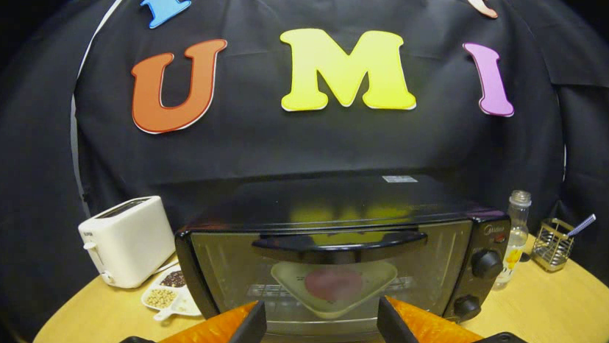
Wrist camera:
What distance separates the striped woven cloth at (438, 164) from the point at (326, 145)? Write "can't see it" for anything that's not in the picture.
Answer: can't see it
